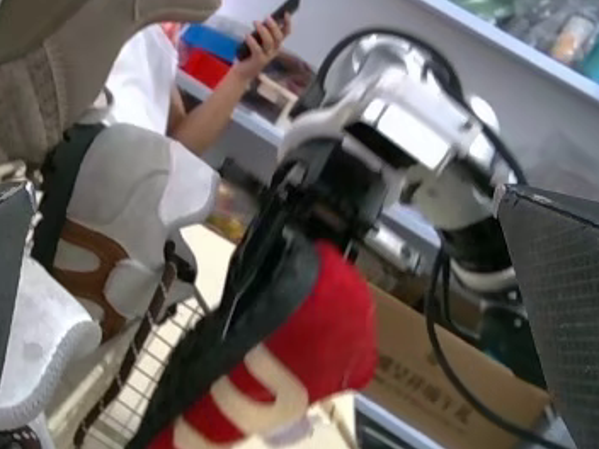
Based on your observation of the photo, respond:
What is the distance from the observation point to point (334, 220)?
0.287 meters

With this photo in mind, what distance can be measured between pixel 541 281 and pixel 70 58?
19.9cm

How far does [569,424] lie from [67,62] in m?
0.210

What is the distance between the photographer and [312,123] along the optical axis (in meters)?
0.314

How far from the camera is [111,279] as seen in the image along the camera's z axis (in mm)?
265

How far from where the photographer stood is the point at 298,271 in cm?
25.4

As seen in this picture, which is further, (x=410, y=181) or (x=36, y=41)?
(x=410, y=181)

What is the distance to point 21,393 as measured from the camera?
0.137m

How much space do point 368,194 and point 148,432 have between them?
132mm

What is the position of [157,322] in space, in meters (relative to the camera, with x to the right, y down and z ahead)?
(-0.060, 0.041, 0.284)

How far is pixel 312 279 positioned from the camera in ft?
0.827

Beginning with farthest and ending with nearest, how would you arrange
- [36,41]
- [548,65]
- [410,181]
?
[548,65]
[410,181]
[36,41]

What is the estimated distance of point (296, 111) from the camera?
35.1 cm

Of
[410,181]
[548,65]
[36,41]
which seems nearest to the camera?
[36,41]

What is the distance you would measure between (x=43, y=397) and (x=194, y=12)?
172 mm

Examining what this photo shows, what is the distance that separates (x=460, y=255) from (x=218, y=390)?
0.226 meters

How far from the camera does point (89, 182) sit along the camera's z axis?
0.257 m

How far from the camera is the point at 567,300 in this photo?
0.299 feet

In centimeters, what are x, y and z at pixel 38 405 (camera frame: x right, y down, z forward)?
(-5.5, 3.9, 14.0)

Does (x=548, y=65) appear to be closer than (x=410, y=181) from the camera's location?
No

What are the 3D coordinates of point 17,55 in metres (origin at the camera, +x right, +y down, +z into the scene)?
(-0.104, -0.062, 0.232)

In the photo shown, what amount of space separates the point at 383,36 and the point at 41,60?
209mm
